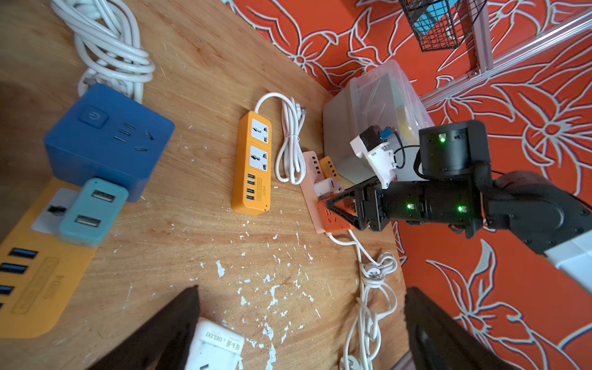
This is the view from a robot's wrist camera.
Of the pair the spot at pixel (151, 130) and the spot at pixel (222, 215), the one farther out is the spot at pixel (222, 215).
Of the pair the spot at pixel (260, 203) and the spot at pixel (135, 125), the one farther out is the spot at pixel (260, 203).
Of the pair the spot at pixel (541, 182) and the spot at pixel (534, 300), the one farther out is the spot at pixel (534, 300).
